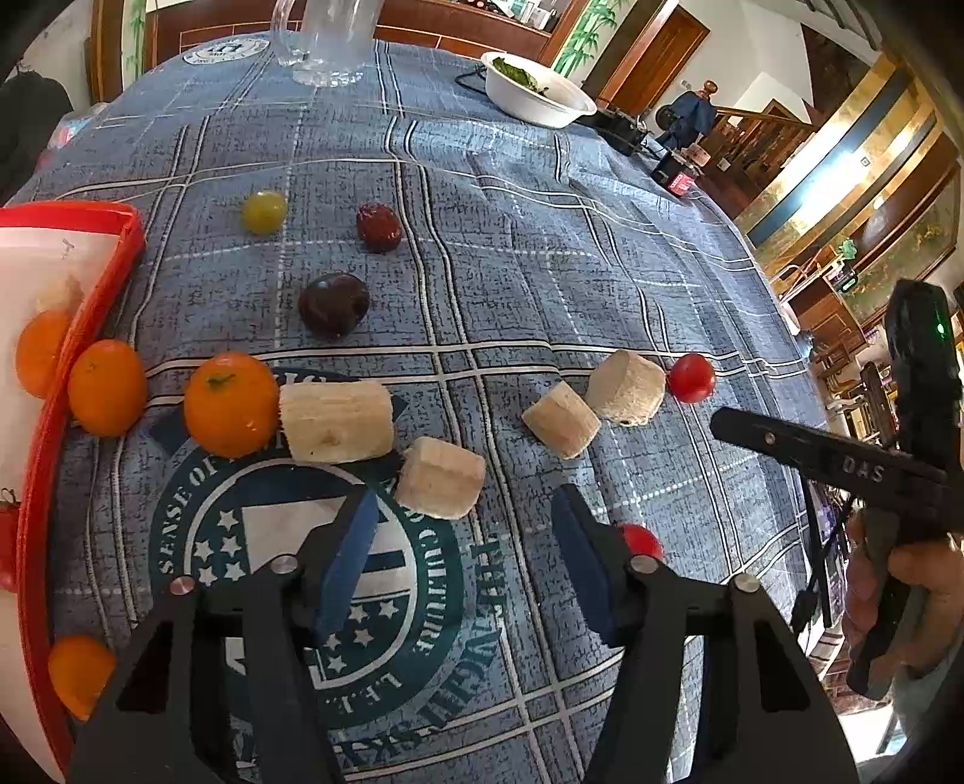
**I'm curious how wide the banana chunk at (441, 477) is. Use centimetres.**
2.7 cm

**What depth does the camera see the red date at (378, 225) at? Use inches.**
6.7 in

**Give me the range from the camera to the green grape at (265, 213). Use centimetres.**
14.9 cm

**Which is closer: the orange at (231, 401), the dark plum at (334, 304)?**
the orange

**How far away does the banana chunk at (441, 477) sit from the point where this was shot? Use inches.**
4.6 in

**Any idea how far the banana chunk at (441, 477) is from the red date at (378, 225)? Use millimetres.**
128 mm

